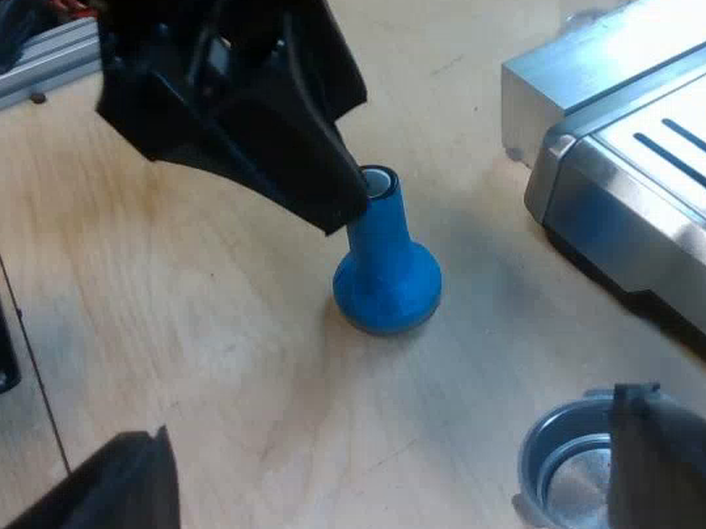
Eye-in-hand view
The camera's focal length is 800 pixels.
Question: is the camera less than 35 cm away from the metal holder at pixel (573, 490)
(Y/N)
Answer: Y

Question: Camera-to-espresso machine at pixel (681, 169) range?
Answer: 32.3 cm, roughly.

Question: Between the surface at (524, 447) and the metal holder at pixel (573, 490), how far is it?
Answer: Looks like 2.6 cm.

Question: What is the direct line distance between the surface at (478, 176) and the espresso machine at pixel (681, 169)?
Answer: ~12.3 cm

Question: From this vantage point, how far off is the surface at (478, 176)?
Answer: Maybe 42.6 cm.

